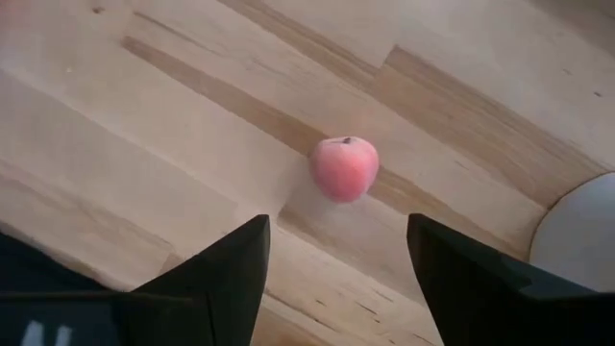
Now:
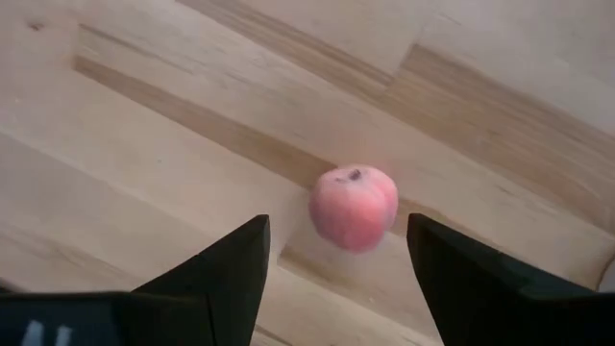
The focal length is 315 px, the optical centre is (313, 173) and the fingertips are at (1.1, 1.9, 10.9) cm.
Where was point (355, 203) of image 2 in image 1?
[347, 160]
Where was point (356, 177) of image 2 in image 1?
[348, 141]
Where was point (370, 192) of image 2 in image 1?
[359, 153]
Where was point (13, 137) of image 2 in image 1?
[61, 102]
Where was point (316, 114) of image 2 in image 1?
[318, 95]
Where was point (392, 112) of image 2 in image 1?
[376, 97]
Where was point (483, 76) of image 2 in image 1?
[445, 73]
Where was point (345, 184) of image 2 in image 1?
[339, 144]
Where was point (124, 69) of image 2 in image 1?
[166, 50]
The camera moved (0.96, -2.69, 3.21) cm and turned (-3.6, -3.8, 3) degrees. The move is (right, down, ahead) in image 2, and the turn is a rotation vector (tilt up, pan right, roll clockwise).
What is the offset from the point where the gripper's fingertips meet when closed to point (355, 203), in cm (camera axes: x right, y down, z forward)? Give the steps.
Same point in image 1: (347, 160)
Lens distortion: small
Corrected for the turn = (347, 160) rotated by (3.6, 3.8, -3) degrees = (367, 138)
Shift in y = 138 - 203 = -65 px
Pixels from centre = 138 - 173 = -35 px
Depth = (focal length · move down - pixels from centre · move ahead) / shift = (315 · (-2.69) - (-35) · 3.21) / (-65) = (-847.35 - (-112.35)) / (-65) = -735 / (-65) = 11.3 cm
Right of the camera = (x - centre x) · depth / focal length = (355 - 313) · 11.3 / 315 = 1.5 cm
Down from the camera = (y - centre y) · depth / focal length = (203 - 173) · 11.3 / 315 = 1.1 cm
From the fingertips = (right, down, depth) - fingertips = (1.5, 1.1, 11.3) - (1.1, 1.9, 10.9) = (0.4, -0.8, 0.4) cm
Is that point where the fingertips would close? maybe
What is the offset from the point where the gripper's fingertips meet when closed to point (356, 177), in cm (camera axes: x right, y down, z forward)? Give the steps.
Same point in image 1: (348, 141)
Lens distortion: small
Corrected for the turn = (348, 141) rotated by (3.6, 3.8, -3) degrees = (367, 118)
Shift in y = 118 - 177 = -59 px
Pixels from centre = 118 - 173 = -55 px
Depth = (focal length · move down - pixels from centre · move ahead) / shift = (315 · (-2.69) - (-55) · 3.21) / (-59) = (-847.35 - (-176.55)) / (-59) = -670.8 / (-59) = 11.4 cm
Right of the camera = (x - centre x) · depth / focal length = (356 - 313) · 11.4 / 315 = 1.6 cm
Down from the camera = (y - centre y) · depth / focal length = (177 - 173) · 11.4 / 315 = 0.1 cm
From the fingertips = (right, down, depth) - fingertips = (1.6, 0.1, 11.4) - (1.1, 1.9, 10.9) = (0.5, -1.8, 0.5) cm
Is that point where the fingertips would close? maybe
